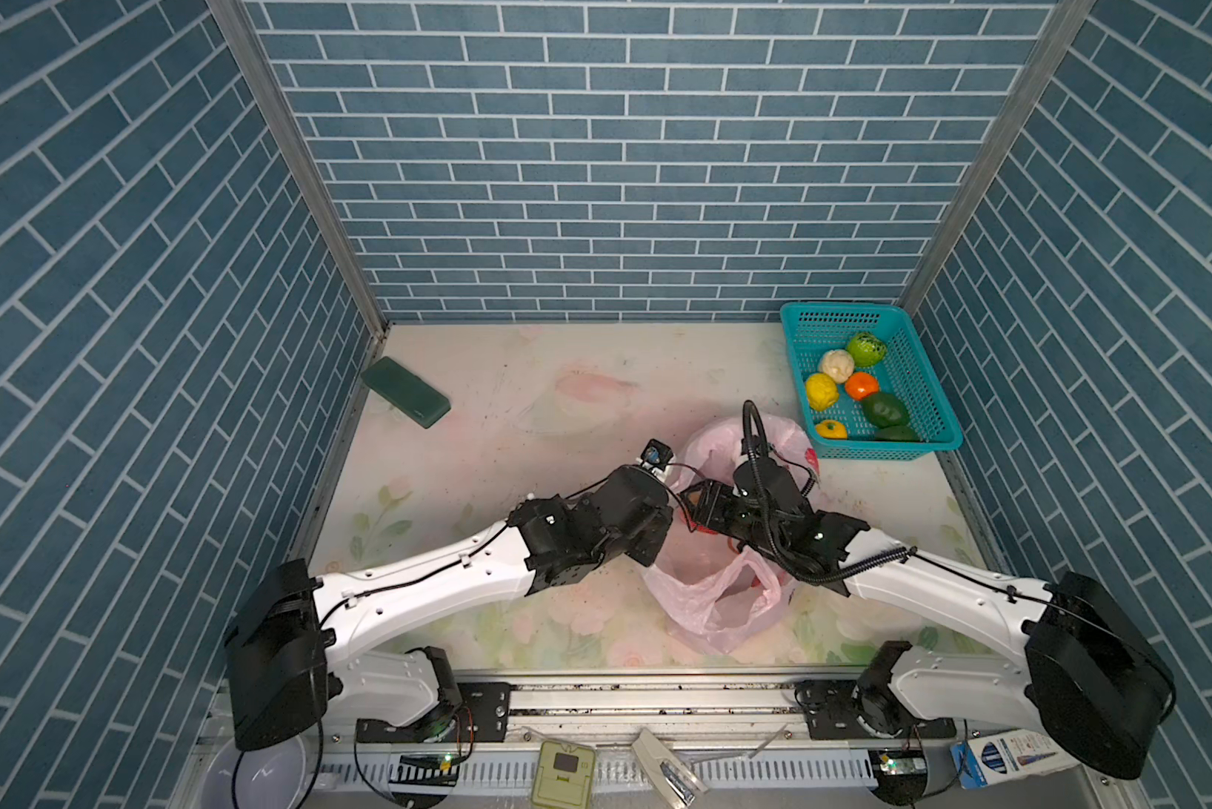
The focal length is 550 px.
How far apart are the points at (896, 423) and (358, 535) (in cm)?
98.5
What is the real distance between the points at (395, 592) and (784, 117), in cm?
89.9
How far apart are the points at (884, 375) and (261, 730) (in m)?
1.131
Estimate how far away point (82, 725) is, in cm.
57.1
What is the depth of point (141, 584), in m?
0.639
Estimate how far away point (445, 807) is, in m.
0.691
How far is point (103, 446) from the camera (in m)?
0.597
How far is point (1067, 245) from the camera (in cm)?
80.9
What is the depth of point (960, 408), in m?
1.059
